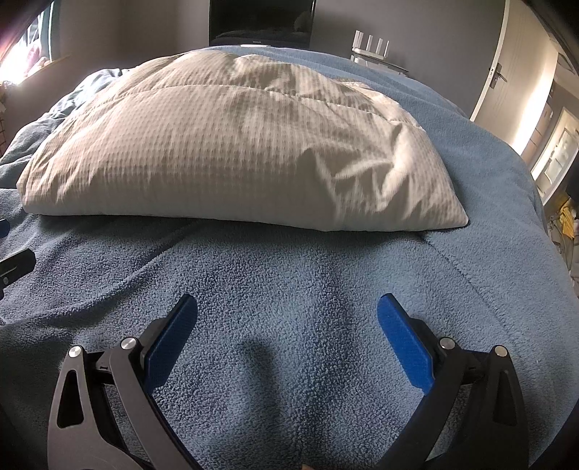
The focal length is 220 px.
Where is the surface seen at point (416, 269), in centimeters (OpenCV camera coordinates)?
(9.6, 2.7, 15.0)

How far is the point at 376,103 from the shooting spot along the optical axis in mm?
232

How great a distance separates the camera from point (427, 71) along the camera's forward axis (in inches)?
43.33

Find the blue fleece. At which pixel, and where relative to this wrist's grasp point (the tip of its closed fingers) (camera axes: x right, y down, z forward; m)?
(308,289), offset (0.011, 0.000, 0.016)

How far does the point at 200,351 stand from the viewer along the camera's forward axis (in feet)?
0.36

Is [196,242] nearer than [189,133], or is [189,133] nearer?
[189,133]

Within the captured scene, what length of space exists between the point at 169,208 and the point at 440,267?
21.1 centimetres

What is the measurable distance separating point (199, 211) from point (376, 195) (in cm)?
13.2

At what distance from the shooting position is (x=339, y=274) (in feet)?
0.51

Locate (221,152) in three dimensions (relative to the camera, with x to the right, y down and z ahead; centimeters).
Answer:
(-4.6, -5.5, 13.7)

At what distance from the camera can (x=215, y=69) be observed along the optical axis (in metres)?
0.17

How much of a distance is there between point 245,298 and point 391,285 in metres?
0.10

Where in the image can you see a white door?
(507,65)

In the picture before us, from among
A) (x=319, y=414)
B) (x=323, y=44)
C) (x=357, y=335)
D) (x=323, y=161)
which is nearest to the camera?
(x=319, y=414)

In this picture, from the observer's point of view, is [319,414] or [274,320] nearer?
[319,414]

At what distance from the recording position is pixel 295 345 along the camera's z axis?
0.387 ft

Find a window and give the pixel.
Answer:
[28, 54]

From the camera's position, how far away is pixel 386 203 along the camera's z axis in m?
0.16

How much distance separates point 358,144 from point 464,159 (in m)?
0.26

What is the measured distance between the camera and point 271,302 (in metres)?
0.14
